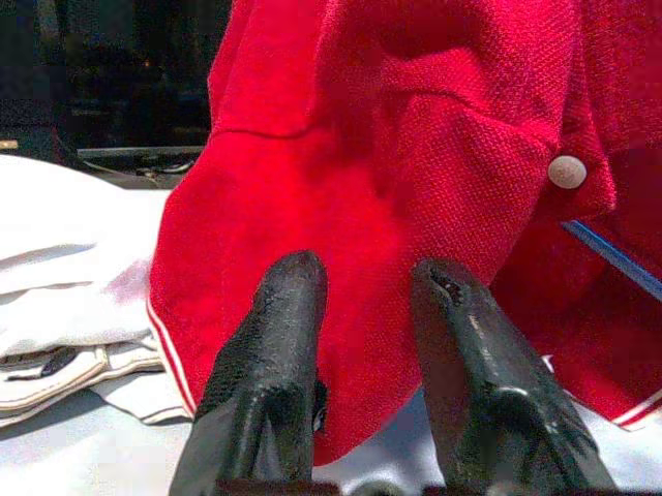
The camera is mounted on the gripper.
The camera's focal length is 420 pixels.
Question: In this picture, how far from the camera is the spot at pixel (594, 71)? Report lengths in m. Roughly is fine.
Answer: Around 0.11 metres.

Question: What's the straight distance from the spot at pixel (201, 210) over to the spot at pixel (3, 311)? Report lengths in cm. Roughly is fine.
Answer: Around 11 centimetres.

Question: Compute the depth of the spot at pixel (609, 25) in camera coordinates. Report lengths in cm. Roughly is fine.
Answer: Around 11 centimetres.

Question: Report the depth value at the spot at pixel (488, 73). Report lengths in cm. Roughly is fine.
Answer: Around 10 centimetres.

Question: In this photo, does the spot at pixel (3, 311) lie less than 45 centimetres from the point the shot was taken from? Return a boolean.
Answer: True

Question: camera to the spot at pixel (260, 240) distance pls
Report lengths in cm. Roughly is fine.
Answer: Around 17 centimetres.

